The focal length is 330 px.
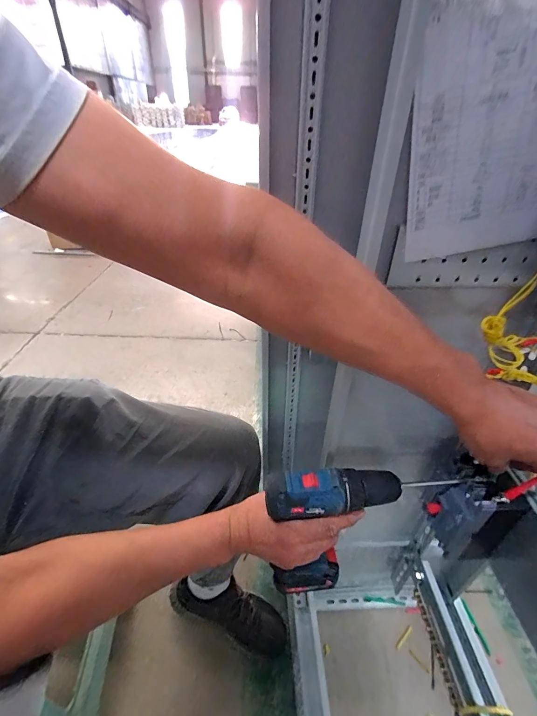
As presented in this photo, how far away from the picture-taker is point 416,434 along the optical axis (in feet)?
1.60

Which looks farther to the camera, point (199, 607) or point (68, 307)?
point (68, 307)

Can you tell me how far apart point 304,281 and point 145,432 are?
0.34 m

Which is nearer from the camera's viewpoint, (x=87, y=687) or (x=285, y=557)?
(x=285, y=557)

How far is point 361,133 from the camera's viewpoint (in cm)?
32.2

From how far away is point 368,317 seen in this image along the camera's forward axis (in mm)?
262

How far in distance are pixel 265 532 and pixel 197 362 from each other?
1.26 m

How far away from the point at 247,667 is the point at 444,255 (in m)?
0.88

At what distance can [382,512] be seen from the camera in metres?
0.64

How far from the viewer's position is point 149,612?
0.77 metres

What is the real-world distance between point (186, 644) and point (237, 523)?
566 mm

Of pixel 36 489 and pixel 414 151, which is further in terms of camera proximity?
pixel 36 489

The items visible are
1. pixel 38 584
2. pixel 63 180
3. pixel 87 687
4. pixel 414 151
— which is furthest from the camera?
pixel 87 687

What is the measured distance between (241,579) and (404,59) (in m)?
0.96

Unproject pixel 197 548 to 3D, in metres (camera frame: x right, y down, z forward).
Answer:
(-0.081, 0.218, 0.378)

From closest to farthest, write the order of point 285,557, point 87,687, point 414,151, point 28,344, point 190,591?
point 414,151 < point 285,557 < point 87,687 < point 190,591 < point 28,344

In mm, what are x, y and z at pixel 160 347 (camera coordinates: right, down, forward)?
(-543, -55, 1664)

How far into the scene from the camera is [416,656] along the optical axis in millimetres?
734

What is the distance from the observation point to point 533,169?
277 millimetres

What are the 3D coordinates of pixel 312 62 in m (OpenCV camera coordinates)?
(0.038, -0.254, 0.284)

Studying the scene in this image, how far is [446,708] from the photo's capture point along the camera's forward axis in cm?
67.4

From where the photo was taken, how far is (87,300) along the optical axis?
2014 mm

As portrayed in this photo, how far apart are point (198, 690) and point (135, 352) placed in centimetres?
130.1
